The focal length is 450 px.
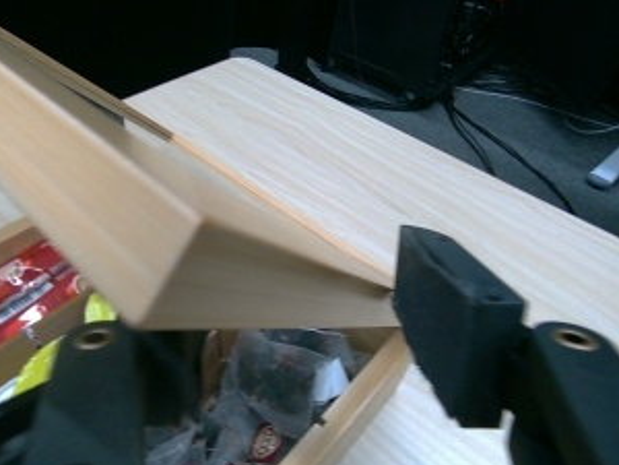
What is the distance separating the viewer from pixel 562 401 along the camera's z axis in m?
0.059

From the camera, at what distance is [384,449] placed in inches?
10.74

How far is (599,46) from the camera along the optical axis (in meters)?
1.525

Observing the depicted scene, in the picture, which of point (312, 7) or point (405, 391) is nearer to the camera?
point (405, 391)

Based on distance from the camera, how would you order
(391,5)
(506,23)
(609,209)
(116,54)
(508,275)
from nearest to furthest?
(508,275), (116,54), (609,209), (391,5), (506,23)

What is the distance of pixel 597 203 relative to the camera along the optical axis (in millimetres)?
1508

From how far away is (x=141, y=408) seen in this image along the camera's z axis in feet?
0.179

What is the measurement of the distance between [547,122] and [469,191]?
1.614 metres

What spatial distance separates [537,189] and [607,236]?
1.198 metres

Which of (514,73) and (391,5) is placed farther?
(514,73)

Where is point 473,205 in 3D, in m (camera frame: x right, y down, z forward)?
(0.153, -0.025, 0.440)

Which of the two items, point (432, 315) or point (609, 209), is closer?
point (432, 315)

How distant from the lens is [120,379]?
5.8cm

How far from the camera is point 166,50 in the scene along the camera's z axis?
112.5 centimetres

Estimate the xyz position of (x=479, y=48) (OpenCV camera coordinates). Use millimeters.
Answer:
(701, -764, 1927)

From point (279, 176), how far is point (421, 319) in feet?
1.201

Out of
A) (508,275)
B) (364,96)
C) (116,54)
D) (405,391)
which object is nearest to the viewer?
(405,391)

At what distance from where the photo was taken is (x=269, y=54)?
187.2cm

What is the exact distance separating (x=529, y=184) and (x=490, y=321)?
162.6 centimetres

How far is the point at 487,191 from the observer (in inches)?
18.09

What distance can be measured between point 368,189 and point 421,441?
0.234 meters

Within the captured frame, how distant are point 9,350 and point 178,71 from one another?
112.0 centimetres

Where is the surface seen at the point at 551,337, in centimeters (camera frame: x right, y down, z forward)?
(3.5, 1.6, 7.0)
